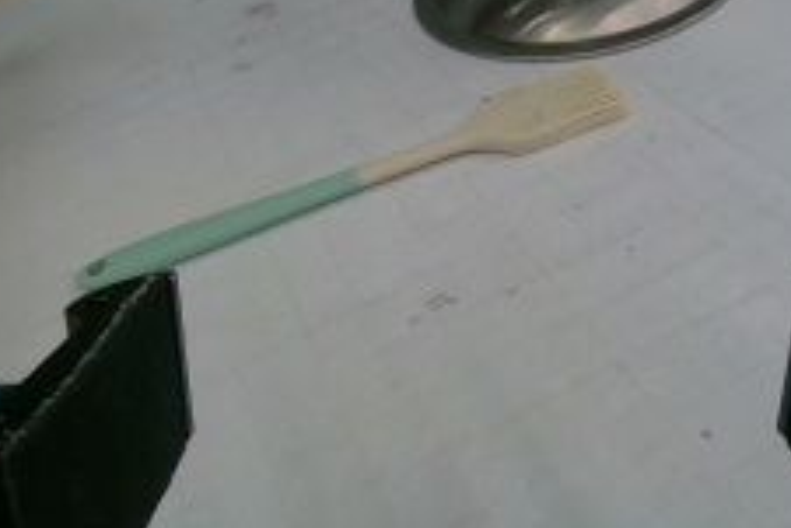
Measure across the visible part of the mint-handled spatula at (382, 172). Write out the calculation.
True span ≈ 20.2 cm
Edges: (82, 285), (613, 86)
Span in the image = √((613 - 82)² + (285 - 86)²) = 567 px
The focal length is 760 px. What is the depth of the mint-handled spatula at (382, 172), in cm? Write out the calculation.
Depth = focal length · true span / span in the image = 760 · 20.2 / 567 = 27.1 cm
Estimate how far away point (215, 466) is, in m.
0.206
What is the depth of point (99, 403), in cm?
7.6
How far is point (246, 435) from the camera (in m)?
0.211
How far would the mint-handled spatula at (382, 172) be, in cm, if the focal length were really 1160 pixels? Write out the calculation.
Depth = focal length · true span / span in the image = 1160 · 20.2 / 567 = 41.3 cm
